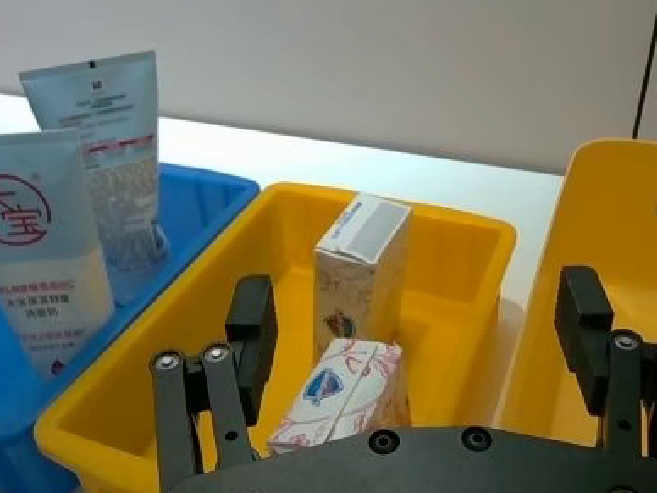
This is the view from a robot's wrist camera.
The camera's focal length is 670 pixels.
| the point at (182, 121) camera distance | 72.0cm |
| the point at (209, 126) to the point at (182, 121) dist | 3.3cm |
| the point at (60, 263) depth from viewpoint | 33.7cm |
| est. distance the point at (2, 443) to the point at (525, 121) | 48.1cm |
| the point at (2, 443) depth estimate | 31.4cm |
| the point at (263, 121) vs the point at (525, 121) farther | The point at (263, 121) |
